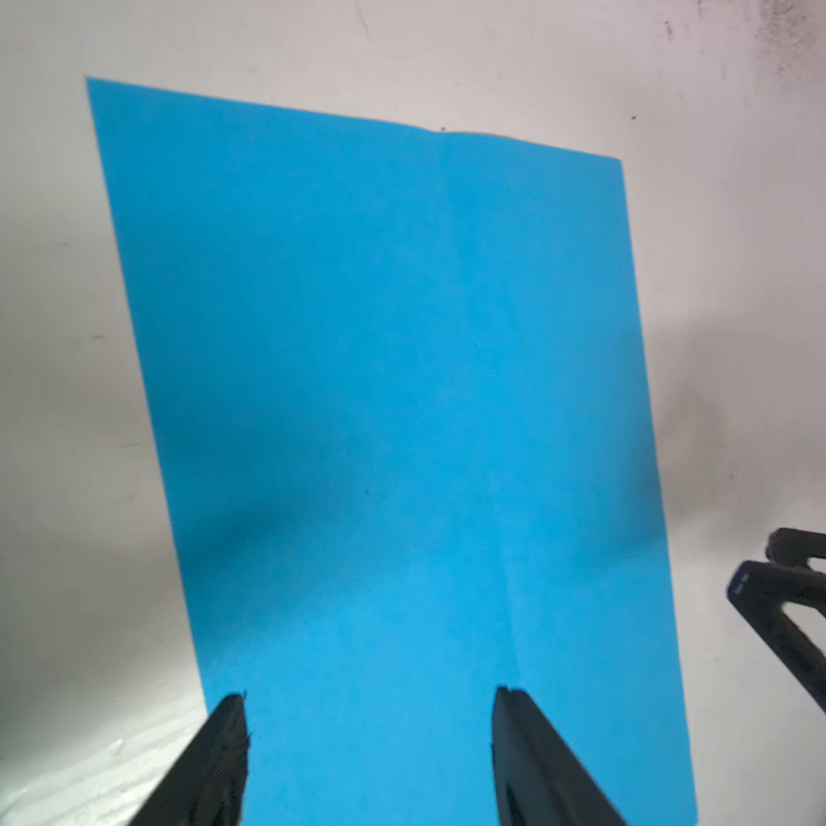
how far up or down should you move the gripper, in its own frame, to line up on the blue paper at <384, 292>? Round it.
up by 6 centimeters
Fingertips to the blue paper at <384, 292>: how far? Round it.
11 centimeters
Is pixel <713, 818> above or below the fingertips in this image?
below
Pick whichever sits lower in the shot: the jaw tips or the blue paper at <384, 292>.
the jaw tips
